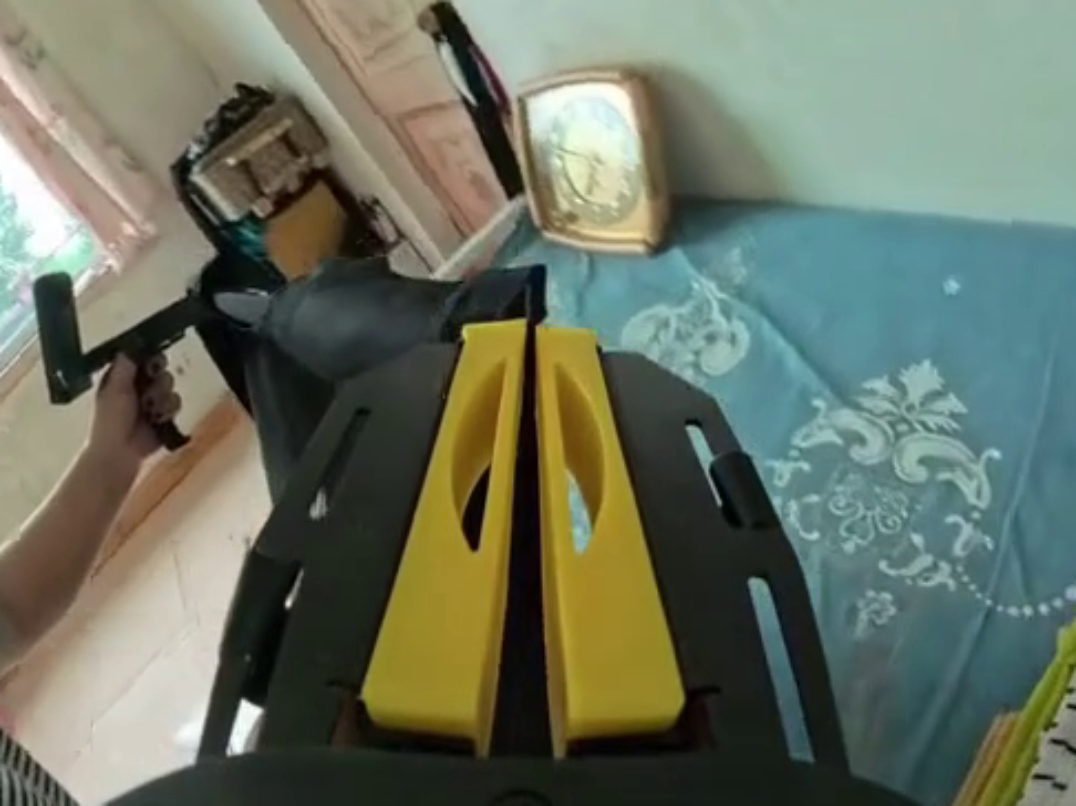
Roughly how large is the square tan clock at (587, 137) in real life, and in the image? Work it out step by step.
True span ≈ 41.7 cm
Edges: (577, 71), (606, 251)
Span in the image = sqrt((606 - 577)^2 + (251 - 71)^2) = 182 px
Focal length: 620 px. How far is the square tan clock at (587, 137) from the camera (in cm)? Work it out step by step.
Distance from the camera = focal length * true span / span in the image = 620 * 41.7 / 182 = 142.1 cm
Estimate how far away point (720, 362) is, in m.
0.994
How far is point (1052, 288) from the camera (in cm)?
69.8
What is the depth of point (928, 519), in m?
0.616
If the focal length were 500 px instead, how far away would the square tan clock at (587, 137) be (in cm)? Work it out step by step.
Distance from the camera = focal length * true span / span in the image = 500 * 41.7 / 182 = 114.6 cm
